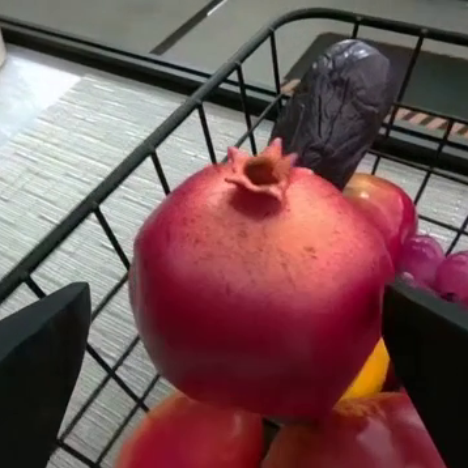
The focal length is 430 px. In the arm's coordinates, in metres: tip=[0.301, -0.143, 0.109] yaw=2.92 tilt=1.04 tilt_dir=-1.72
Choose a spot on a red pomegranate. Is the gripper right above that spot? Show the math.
Red pomegranate: at (179, 326)
Going straight down, the gripper lands at: (244, 305)
Offset right in the image ≈ -0.016 m
Offset up in the image ≈ -0.005 m
Image right, in the arm's axes = (cos(yaw), sin(yaw)) = (cos(2.92), sin(2.92)) = (-0.976, 0.220)
Image up, in the arm's axes = (-sin(yaw), cos(yaw)) = (-0.220, -0.976)
Move = offset right · image right + offset up · image up = -0.016 · (-0.976, 0.220) + (-0.005) · (-0.220, -0.976) = (0.017, 0.001) m
New position = tip + move = (0.301, -0.143) + (0.017, 0.001) = (0.318, -0.142) m
Distance to move = √(0.017² + 0.001²) = 0.017 m
Lined up (within 0.02 m)? 0.017 < 0.02, so yes
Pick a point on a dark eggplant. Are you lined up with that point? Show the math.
Dark eggplant: at (337, 106)
Going straight down, the gripper lands at: (244, 305)
Offset right in the image ≈ 0.042 m
Offset up in the image ≈ 0.091 m
Image right, in the arm's axes = (cos(yaw), sin(yaw)) = (cos(2.92), sin(2.92)) = (-0.976, 0.220)
Image up, in the arm's axes = (-sin(yaw), cos(yaw)) = (-0.220, -0.976)
Move = offset right · image right + offset up · image up = 0.042 · (-0.976, 0.220) + 0.091 · (-0.220, -0.976) = (-0.061, -0.080) m
New position = tip + move = (0.301, -0.143) + (-0.061, -0.080) = (0.240, -0.223) m
Distance to move = √((-0.061)² + (-0.080)²) = 0.101 m
Lined up (within 0.02 m)? 0.101 ≥ 0.02, so no
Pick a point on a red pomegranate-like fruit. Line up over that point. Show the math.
Red pomegranate-like fruit: at (266, 301)
Going straight down, the gripper lands at: (244, 305)
Offset right in the image ≈ 0.005 m
Offset up in the image ≈ -0.004 m
Image right, in the arm's axes = (cos(yaw), sin(yaw)) = (cos(2.92), sin(2.92)) = (-0.976, 0.220)
Image up, in the arm's axes = (-sin(yaw), cos(yaw)) = (-0.220, -0.976)
Move = offset right · image right + offset up · image up = 0.005 · (-0.976, 0.220) + (-0.004) · (-0.220, -0.976) = (-0.004, 0.005) m
New position = tip + move = (0.301, -0.143) + (-0.004, 0.005) = (0.297, -0.138) m
Distance to move = √((-0.004)² + 0.005²) = 0.006 m
Lined up before the move (within 0.02 m)? 0.006 < 0.02, so yes
